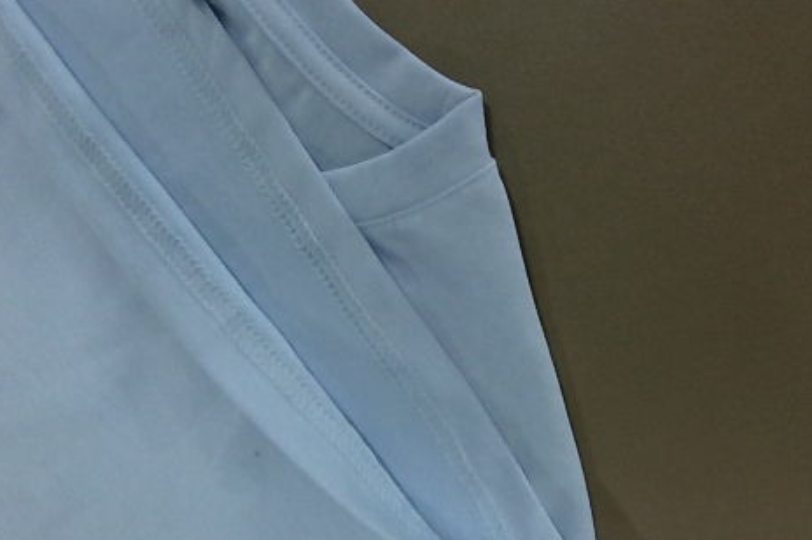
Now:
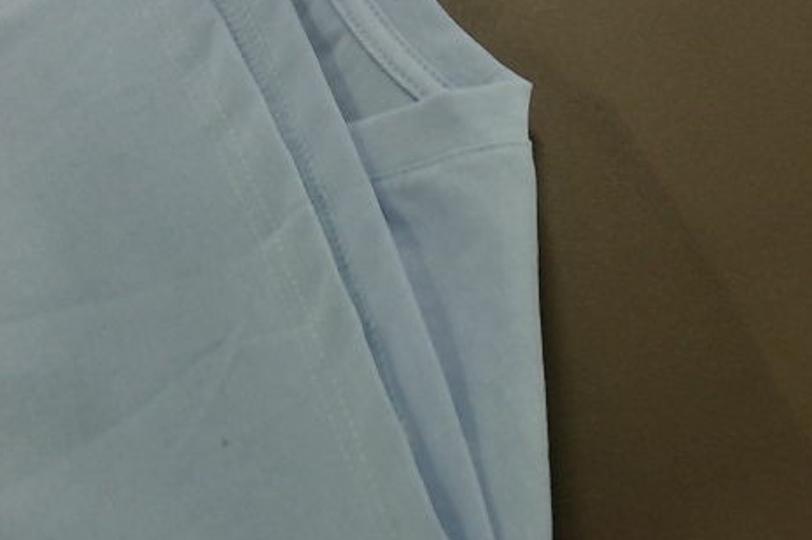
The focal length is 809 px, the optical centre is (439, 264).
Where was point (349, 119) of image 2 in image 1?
[324, 169]
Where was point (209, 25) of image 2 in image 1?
[170, 91]
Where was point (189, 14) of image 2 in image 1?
[149, 83]
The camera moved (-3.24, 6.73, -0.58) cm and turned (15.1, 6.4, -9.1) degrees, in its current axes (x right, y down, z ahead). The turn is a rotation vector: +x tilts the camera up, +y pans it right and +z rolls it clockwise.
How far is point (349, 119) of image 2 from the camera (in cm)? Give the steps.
Match in image 1: (324, 169)
Lens distortion: small
Corrected for the turn = (324, 169) rotated by (-15.1, -6.4, 9.1) degrees = (229, 358)
Disparity in y = 358 - 119 = 239 px
Pixels from centre = 358 - 264 = 94 px
Depth = (focal length × move down - pixels from centre × move ahead) / disparity = (809 × 6.73 - 94 × (-0.58)) / 239 = (5444.57 - (-54.52)) / 239 = 5499.09 / 239 = 23.0 cm
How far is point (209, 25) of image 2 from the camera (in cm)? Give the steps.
Match in image 1: (170, 91)
Lens distortion: small
Corrected for the turn = (170, 91) rotated by (-15.1, -6.4, 9.1) degrees = (89, 255)
Disparity in y = 255 - 25 = 230 px
Pixels from centre = 255 - 264 = -9 px
Depth = (focal length × move down - pixels from centre × move ahead) / disparity = (809 × 6.73 - (-9) × (-0.58)) / 230 = (5444.57 - 5.22) / 230 = 5439.35 / 230 = 23.6 cm
